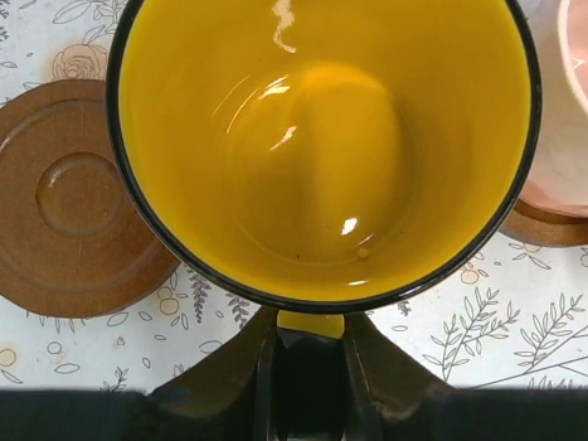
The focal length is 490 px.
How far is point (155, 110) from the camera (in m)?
0.109
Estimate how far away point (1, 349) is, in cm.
22.2
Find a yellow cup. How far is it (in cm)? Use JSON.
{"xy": [324, 95], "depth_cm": 15.0}
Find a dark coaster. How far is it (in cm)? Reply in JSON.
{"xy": [52, 231], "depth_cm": 21.9}
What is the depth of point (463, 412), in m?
0.033
